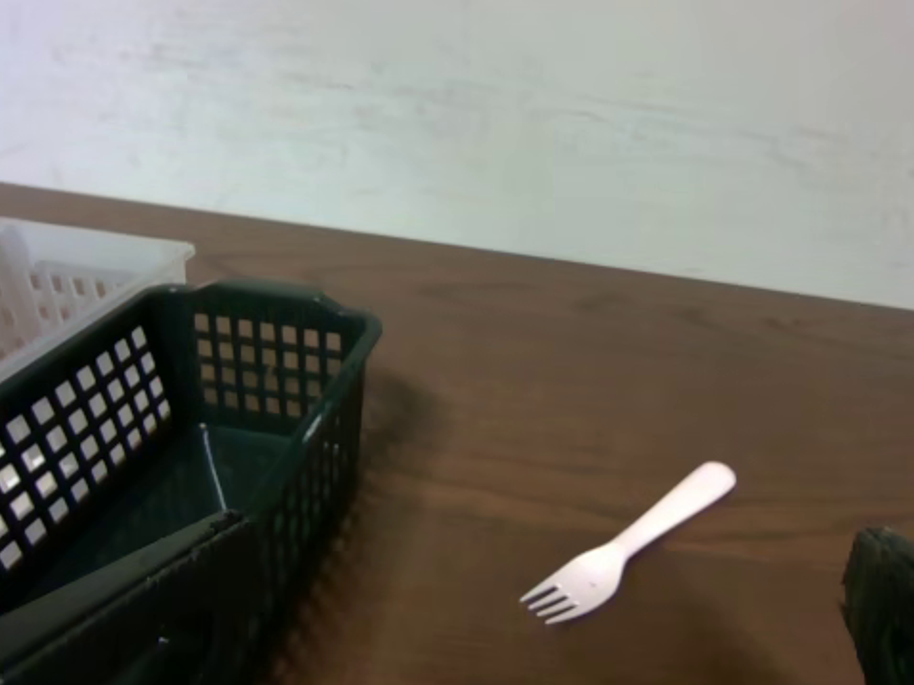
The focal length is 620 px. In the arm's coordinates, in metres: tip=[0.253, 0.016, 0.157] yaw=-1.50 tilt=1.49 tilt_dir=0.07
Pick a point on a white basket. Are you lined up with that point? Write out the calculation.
White basket: at (39, 278)
Where the gripper would land if lowered straight down: below the picture
Error right in the picture ≈ -0.296 m
Error up in the picture ≈ 0.264 m
Picture right, in the arm's axes = (cos(yaw), sin(yaw)) = (cos(-1.50), sin(-1.50)) = (0.071, -0.997)
Picture up, in the arm's axes = (-sin(yaw), cos(yaw)) = (0.997, 0.071)
Move = error right × picture right + error up × picture up = -0.296 × (0.071, -0.997) + 0.264 × (0.997, 0.071) = (0.242, 0.314) m
New position = tip + move = (0.253, 0.016) + (0.242, 0.314) = (0.495, 0.330) m
Distance to move = √(0.242² + 0.314²) = 0.396 m
Lined up (within 0.02 m)? 0.396 ≥ 0.02, so no
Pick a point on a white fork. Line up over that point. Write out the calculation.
White fork: at (582, 584)
Where the gripper would land if lowered straight down: below the picture
Error right in the picture ≈ 0.024 m
Error up in the picture ≈ 0.134 m
Picture right, in the arm's axes = (cos(yaw), sin(yaw)) = (cos(-1.50), sin(-1.50)) = (0.071, -0.997)
Picture up, in the arm's axes = (-sin(yaw), cos(yaw)) = (0.997, 0.071)
Move = error right × picture right + error up × picture up = 0.024 × (0.071, -0.997) + 0.134 × (0.997, 0.071) = (0.135, -0.014) m
New position = tip + move = (0.253, 0.016) + (0.135, -0.014) = (0.388, 0.002) m
Distance to move = √(0.135² + (-0.014)²) = 0.136 m
Lined up already (within 0.02 m)? 0.136 ≥ 0.02, so no
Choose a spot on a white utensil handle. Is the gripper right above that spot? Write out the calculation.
White utensil handle: at (710, 481)
Where the gripper would land if lowered straight down: below the picture
Error right in the picture ≈ 0.102 m
Error up in the picture ≈ 0.212 m
Picture right, in the arm's axes = (cos(yaw), sin(yaw)) = (cos(-1.50), sin(-1.50)) = (0.071, -0.997)
Picture up, in the arm's axes = (-sin(yaw), cos(yaw)) = (0.997, 0.071)
Move = error right × picture right + error up × picture up = 0.102 × (0.071, -0.997) + 0.212 × (0.997, 0.071) = (0.219, -0.087) m
New position = tip + move = (0.253, 0.016) + (0.219, -0.087) = (0.472, -0.071) m
Distance to move = √(0.219² + (-0.087)²) = 0.236 m
Lined up (within 0.02 m)? 0.236 ≥ 0.02, so no
